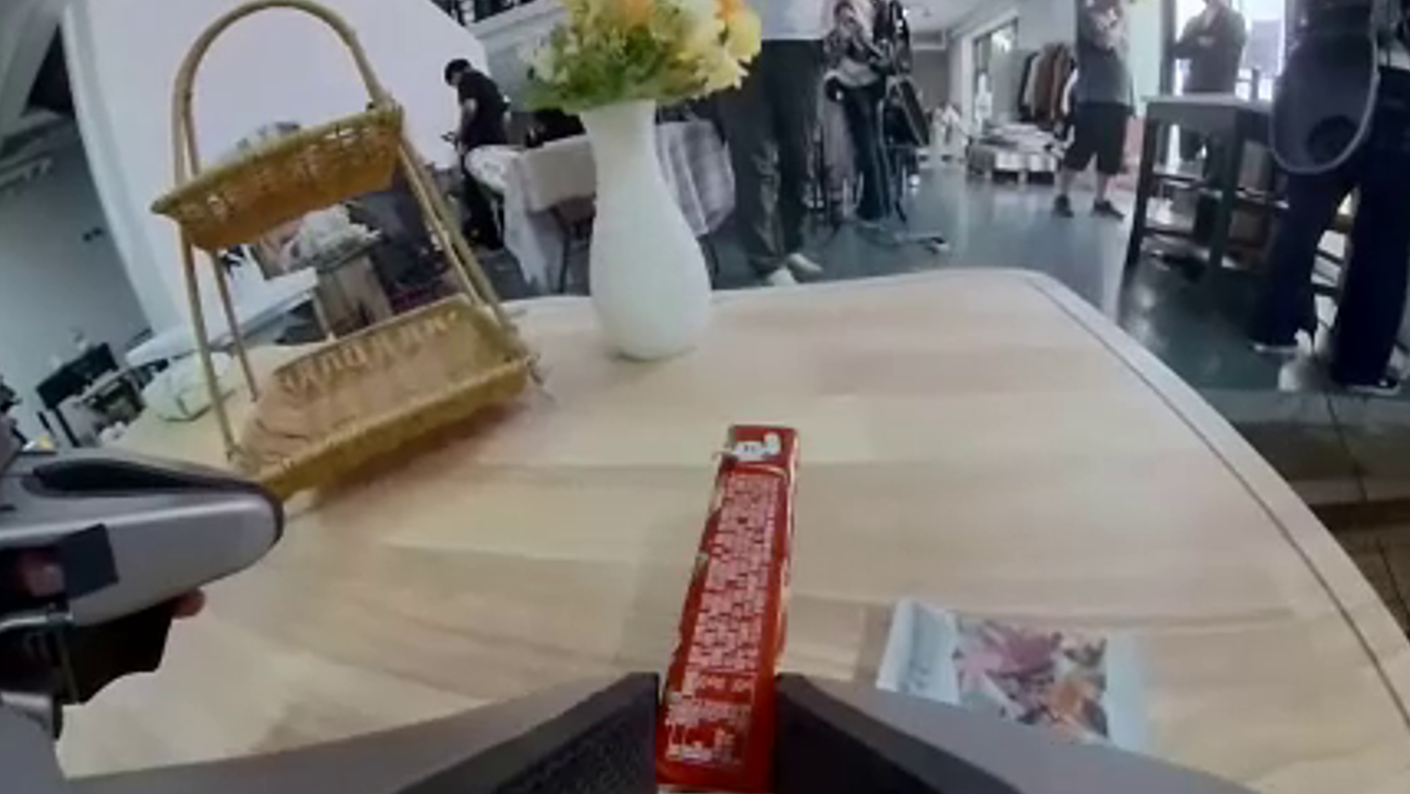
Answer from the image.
depth of the red snack bar
Roughly is fine. It's 13 cm away.
